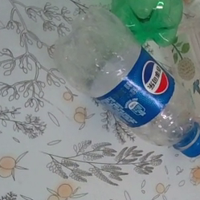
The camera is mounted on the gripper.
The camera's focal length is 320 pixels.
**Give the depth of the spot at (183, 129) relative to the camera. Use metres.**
0.263 metres

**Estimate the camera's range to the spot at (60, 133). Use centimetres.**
26.2 centimetres

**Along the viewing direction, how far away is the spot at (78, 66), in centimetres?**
23.0 centimetres

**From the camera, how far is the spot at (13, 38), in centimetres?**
26.5 centimetres

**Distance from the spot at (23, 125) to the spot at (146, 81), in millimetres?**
99 millimetres

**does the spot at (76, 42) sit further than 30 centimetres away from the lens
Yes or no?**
No

